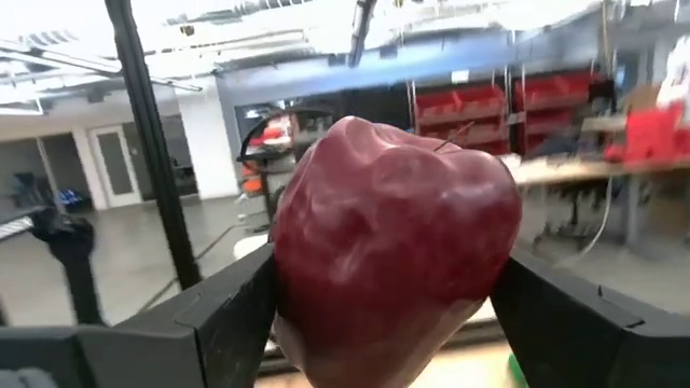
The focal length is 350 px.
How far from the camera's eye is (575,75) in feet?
13.854

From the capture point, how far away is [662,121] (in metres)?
2.417

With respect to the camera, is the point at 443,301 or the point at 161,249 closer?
the point at 443,301

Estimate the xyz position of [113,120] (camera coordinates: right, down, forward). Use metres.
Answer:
(-3.326, -1.090, 4.941)

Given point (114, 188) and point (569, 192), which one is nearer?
point (569, 192)

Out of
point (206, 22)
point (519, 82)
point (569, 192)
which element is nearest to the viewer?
point (569, 192)

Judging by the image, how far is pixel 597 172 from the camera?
2492mm

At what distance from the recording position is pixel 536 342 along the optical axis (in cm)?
8.0

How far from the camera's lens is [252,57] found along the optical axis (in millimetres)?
4988

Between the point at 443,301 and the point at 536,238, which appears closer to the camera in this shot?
the point at 443,301

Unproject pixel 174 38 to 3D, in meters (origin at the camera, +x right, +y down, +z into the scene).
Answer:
(-2.053, -1.887, 4.123)

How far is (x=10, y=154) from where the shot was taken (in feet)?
14.020

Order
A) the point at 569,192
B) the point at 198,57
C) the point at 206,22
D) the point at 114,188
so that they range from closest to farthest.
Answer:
the point at 569,192 → the point at 206,22 → the point at 198,57 → the point at 114,188

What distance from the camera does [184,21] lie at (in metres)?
3.713

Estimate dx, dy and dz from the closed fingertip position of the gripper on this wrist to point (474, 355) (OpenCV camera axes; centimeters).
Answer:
(27.0, 32.8, 64.6)

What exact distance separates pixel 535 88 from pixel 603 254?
2.338 m

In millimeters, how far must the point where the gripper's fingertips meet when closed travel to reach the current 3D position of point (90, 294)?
908

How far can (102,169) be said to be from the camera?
513.3 cm

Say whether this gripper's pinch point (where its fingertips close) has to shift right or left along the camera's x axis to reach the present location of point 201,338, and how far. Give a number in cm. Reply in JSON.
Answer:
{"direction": "left", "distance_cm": 3.6}

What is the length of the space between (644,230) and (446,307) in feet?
13.289

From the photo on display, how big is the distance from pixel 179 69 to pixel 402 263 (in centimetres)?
570.3

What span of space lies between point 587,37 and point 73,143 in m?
7.163

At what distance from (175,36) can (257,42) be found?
3.252 ft

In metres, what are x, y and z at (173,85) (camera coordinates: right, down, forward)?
(-2.651, -1.694, 5.301)

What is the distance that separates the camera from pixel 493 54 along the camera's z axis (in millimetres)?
4700

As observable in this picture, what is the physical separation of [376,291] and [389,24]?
5.102 metres

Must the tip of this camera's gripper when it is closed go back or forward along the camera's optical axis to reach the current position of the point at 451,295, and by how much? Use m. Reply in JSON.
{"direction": "back", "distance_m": 0.030}
